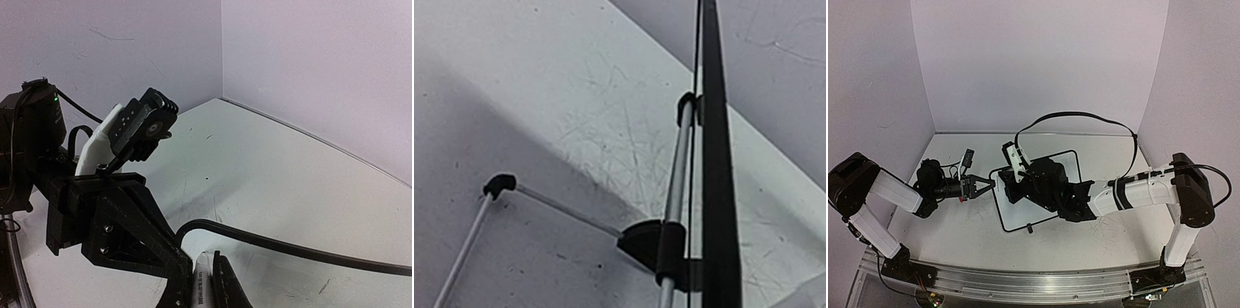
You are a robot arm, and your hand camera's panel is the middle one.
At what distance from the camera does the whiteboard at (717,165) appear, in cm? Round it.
9 cm
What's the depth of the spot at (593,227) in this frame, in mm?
383 mm
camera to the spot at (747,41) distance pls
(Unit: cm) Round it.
75 cm
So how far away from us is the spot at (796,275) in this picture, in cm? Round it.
50 cm
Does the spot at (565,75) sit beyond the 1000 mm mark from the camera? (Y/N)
N
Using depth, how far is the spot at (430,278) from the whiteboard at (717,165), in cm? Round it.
23 cm
